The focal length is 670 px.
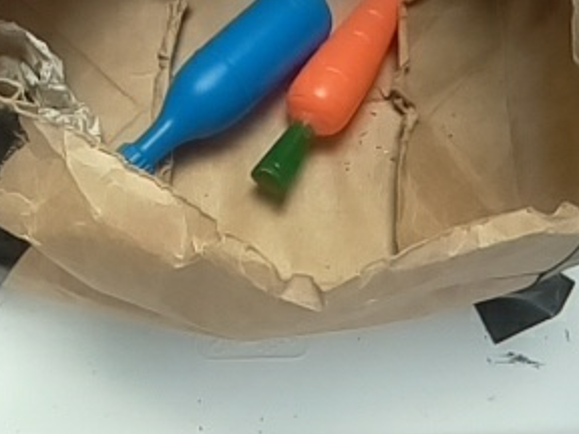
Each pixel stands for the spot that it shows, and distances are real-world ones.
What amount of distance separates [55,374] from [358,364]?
13.2 centimetres

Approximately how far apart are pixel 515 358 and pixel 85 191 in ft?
0.714

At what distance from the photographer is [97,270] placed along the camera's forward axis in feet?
0.565

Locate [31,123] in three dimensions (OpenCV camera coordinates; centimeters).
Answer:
(-6.3, -2.4, 16.1)

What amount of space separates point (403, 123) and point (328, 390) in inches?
4.84

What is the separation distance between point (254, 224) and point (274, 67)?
65 millimetres

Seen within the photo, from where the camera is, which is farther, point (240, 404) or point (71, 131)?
point (240, 404)

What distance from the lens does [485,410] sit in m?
0.295

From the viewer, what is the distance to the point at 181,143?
0.982ft

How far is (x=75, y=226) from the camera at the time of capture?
16.2 centimetres

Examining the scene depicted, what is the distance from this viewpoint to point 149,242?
16.0cm

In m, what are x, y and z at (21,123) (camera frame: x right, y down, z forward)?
(-0.066, -0.024, 0.161)

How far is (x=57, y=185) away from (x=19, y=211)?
1.5cm

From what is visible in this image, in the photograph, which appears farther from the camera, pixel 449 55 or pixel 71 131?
pixel 449 55

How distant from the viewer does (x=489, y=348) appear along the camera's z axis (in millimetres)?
302

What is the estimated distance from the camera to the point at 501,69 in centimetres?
32.8

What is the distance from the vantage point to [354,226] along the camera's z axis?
303 millimetres

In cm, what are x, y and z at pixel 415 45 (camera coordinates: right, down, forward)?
(5.5, -7.5, 31.9)

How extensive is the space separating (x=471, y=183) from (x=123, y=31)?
0.554 feet

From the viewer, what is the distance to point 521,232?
0.178 m

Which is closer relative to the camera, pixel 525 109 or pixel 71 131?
pixel 71 131
